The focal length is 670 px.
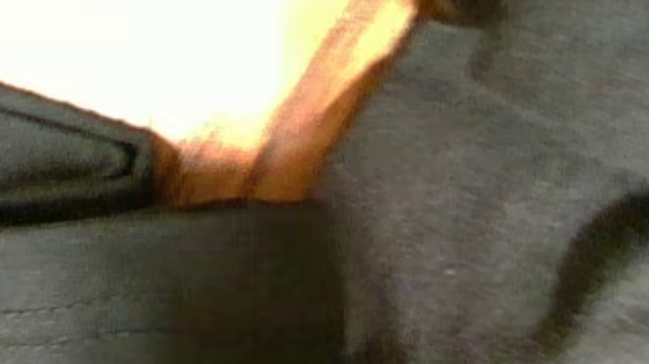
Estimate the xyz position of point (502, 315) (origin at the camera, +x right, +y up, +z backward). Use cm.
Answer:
(3.1, -2.4, -11.6)

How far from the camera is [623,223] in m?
0.110

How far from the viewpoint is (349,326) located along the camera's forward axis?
4.52 inches

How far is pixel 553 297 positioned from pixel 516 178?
0.023 metres

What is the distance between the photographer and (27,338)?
10.2 cm

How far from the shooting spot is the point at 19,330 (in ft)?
0.335

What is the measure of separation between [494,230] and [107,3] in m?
0.075

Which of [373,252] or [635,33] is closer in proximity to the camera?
[635,33]

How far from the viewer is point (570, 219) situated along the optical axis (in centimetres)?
11.1

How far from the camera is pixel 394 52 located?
110 mm

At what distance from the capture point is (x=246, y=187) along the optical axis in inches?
4.68

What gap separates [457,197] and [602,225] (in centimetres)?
2.4

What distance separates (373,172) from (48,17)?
6.0cm

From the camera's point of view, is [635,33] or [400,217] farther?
[400,217]

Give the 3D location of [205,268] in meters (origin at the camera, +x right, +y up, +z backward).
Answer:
(-0.018, -0.013, -0.100)

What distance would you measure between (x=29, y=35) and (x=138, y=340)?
0.055 metres

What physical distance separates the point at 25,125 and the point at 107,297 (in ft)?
0.118

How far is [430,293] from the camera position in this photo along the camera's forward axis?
116 mm

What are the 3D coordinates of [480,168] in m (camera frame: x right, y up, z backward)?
(0.026, 0.002, -0.110)

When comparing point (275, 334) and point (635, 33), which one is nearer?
point (635, 33)

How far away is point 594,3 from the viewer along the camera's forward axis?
68mm
